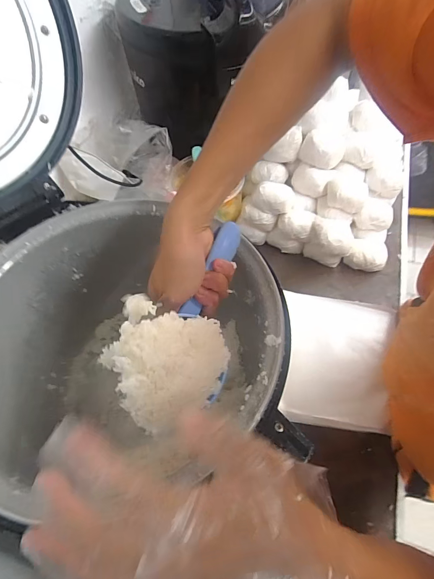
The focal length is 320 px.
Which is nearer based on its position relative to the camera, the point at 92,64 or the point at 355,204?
the point at 355,204

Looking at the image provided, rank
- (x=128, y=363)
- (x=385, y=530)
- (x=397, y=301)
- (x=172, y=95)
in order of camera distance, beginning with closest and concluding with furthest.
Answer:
(x=128, y=363), (x=385, y=530), (x=397, y=301), (x=172, y=95)

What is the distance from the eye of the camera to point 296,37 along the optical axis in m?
0.28

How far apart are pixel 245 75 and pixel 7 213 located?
328 millimetres

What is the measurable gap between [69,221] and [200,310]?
22.8 cm

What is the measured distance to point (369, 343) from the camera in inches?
25.53

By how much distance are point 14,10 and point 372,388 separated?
2.518ft

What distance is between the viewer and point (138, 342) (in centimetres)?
23.3

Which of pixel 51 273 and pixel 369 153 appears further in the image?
pixel 369 153

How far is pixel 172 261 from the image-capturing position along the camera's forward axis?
0.964 feet

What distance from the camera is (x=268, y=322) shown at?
0.33 m

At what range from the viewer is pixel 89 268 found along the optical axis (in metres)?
0.49

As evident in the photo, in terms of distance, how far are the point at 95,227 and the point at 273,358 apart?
297 millimetres

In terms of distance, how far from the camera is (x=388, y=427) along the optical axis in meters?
0.57

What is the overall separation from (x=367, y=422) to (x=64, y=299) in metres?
0.56

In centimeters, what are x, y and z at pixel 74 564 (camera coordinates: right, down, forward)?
(-7.6, 14.5, 16.9)

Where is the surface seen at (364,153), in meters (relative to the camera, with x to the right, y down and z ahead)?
(0.327, -0.299, 0.706)

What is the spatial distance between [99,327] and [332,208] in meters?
0.55

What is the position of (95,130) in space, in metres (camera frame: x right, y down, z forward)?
(-0.334, -0.435, 0.877)

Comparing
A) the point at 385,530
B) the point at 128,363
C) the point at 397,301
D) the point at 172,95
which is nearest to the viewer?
the point at 128,363

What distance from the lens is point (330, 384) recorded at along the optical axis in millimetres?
614

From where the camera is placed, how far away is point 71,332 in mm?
528

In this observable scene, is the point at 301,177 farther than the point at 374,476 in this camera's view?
Yes
